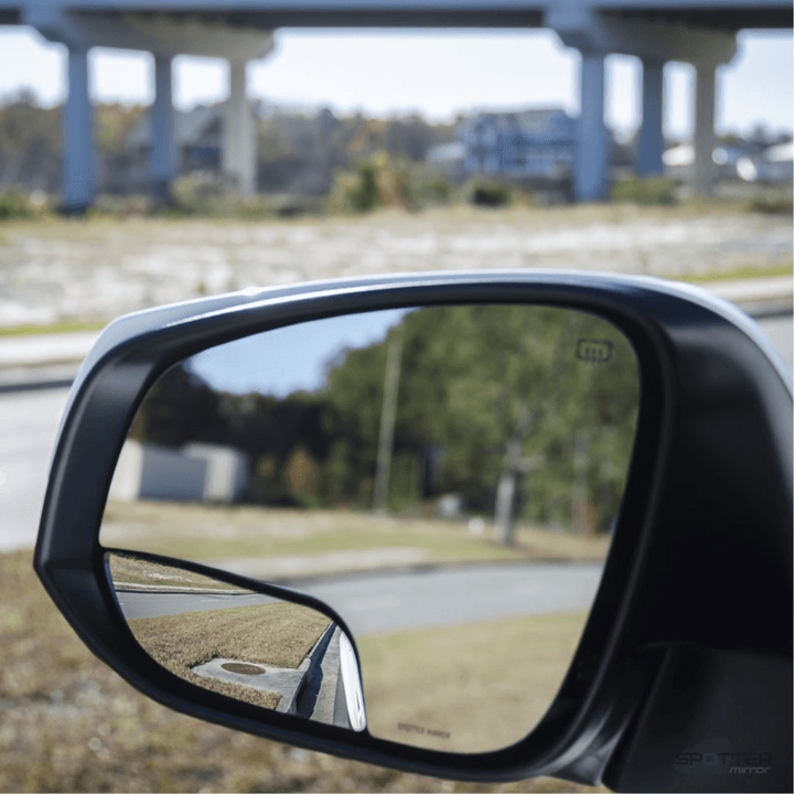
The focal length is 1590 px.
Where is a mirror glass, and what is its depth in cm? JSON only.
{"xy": [406, 494], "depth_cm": 59.3}
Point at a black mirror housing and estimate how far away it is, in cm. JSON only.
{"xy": [652, 575], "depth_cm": 49.6}
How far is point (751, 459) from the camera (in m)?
0.481
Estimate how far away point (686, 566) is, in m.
0.491
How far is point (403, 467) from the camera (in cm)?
59.3
